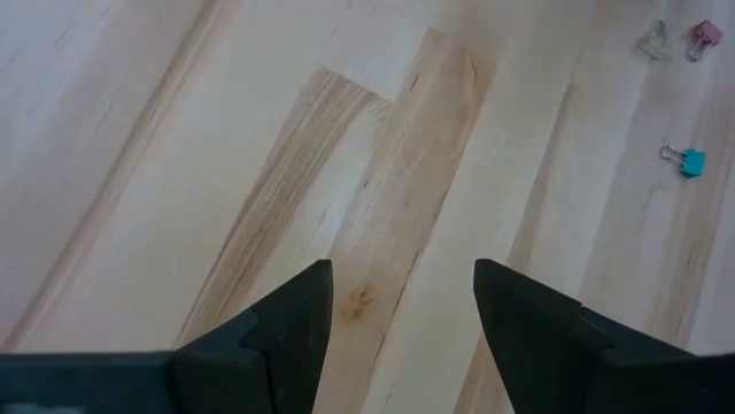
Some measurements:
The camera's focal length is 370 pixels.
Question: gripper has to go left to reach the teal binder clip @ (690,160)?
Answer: No

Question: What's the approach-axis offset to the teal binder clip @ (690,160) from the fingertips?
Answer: Approximately 12.3cm

